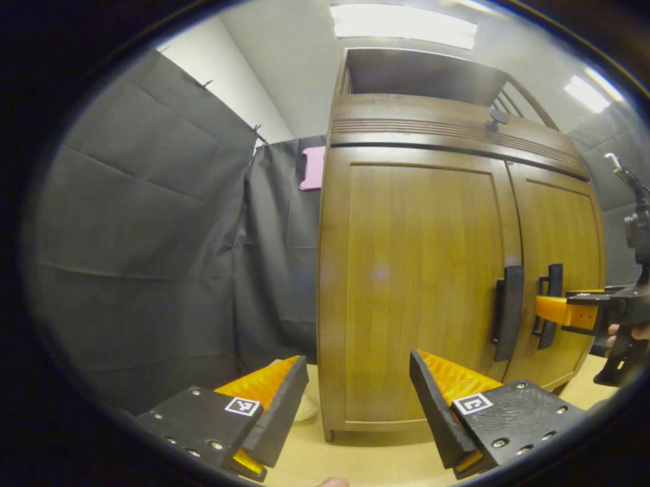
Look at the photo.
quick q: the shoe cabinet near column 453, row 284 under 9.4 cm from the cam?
No.
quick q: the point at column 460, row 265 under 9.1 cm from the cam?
No.
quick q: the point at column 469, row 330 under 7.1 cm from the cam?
No.
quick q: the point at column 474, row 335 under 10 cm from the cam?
No.
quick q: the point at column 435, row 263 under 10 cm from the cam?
No.
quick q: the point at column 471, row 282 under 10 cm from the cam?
No.
